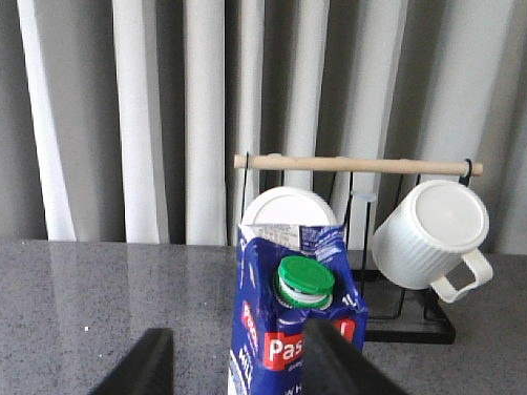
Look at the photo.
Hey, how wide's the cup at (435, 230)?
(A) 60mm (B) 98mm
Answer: B
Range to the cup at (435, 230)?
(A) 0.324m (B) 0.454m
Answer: B
